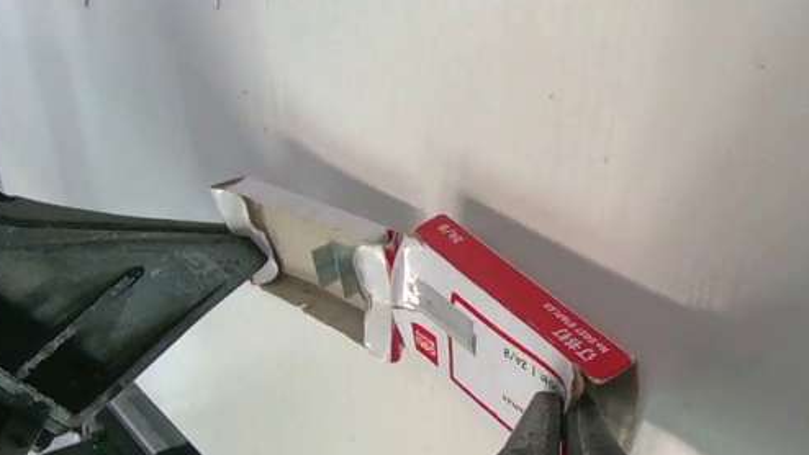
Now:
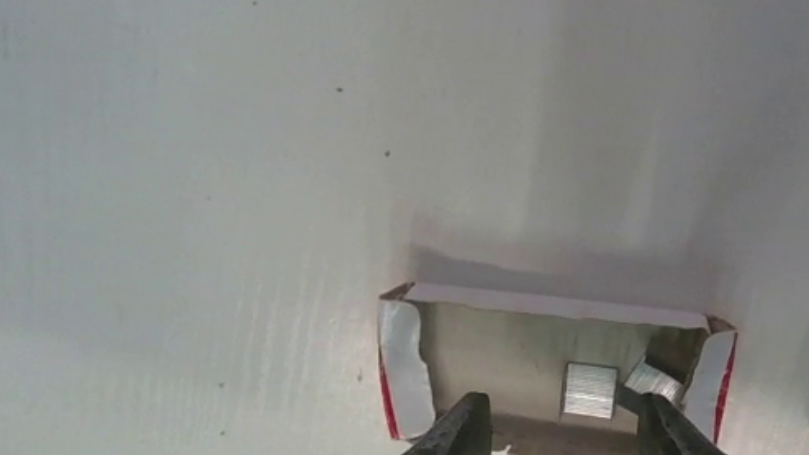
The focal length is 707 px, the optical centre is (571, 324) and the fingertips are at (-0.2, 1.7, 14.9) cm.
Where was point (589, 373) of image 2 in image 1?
[325, 260]
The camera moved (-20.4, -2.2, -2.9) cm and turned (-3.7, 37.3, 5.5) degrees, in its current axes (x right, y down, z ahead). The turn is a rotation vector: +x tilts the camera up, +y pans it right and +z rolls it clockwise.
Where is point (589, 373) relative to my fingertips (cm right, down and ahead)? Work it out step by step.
In image 1: (325, 260)
Lens distortion: small
Without the rotation = (325, 260) rotated by (3.7, -37.3, -5.5) degrees = (-520, 224)
Disparity in x = -520 − 589 = -1109 px
Pixels from centre = -520 − 571 = -1091 px
Depth = (focal length × move right − pixels from centre × move ahead) ÷ disparity = (707 × (-20.4) − (-1091) × (-2.9)) ÷ (-1109) = (-14422.8 − 3163.9) ÷ (-1109) = -17586.7 ÷ (-1109) = 15.9 cm
Right of the camera = (x − centre x) × depth ÷ focal length = (589 − 571) × 15.9 ÷ 707 = 0.4 cm
Down from the camera = (y − centre y) × depth ÷ focal length = (373 − 324) × 15.9 ÷ 707 = 1.1 cm
Offset = (right, down, depth) − fingertips = (0.4, 1.1, 15.9) − (-0.2, 1.7, 14.9) = (0.6, -0.6, 1.0) cm
Would closing now pinch that exact spot? maybe
